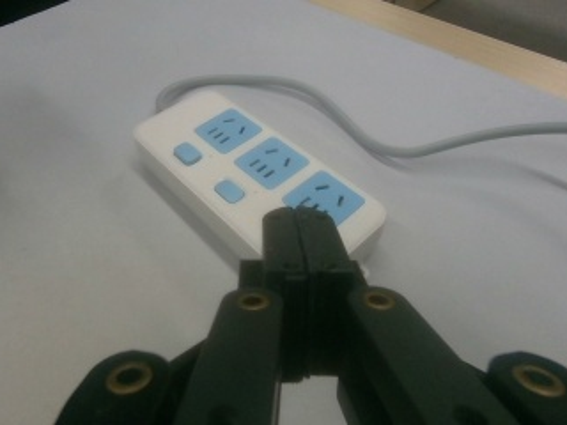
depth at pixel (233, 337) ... 63 mm
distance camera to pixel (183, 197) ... 242 mm
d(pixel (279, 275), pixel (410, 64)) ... 329 mm
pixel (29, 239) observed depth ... 234 mm
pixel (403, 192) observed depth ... 260 mm
